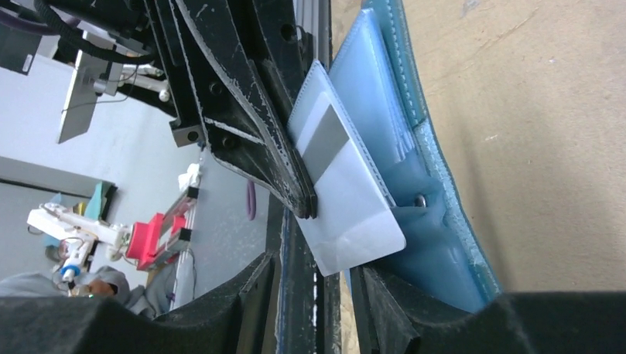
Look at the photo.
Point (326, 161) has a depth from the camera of 5 in.
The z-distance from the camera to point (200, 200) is 33 in.
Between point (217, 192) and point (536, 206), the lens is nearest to point (536, 206).
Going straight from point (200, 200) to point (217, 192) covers 5 in.
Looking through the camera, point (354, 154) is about 4 in away.
